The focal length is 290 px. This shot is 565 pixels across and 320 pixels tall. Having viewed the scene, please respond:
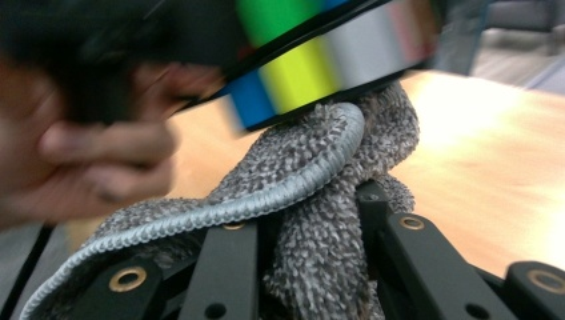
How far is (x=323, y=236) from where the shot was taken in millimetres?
67

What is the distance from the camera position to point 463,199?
257 mm

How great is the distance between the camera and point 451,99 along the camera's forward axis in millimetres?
427

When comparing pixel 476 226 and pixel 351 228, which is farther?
pixel 476 226

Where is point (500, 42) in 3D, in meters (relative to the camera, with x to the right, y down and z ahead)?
(2.149, -1.156, 2.823)

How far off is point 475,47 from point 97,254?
202.9 cm

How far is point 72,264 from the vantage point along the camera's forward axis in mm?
75

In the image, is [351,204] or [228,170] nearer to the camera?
[351,204]

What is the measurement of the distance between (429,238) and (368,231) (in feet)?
0.05

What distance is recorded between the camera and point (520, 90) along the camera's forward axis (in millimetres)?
433

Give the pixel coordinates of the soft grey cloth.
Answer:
(313, 175)

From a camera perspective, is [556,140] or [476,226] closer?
[476,226]

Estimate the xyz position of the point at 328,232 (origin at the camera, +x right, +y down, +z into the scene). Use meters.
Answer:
(0.011, 0.017, 0.067)

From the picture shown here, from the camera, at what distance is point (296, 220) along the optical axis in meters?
0.07

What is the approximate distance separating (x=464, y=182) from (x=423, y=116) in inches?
5.55

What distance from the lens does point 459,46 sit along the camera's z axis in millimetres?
1609

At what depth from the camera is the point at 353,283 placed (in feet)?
0.21
